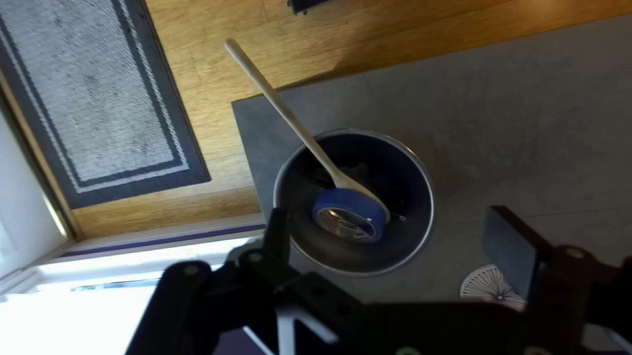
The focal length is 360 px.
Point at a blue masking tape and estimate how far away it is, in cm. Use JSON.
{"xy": [347, 213], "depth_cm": 44.3}
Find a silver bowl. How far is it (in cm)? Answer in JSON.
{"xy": [372, 157], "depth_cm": 45.5}
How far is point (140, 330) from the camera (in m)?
0.086
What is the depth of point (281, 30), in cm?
120.6
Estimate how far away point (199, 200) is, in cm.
154.8
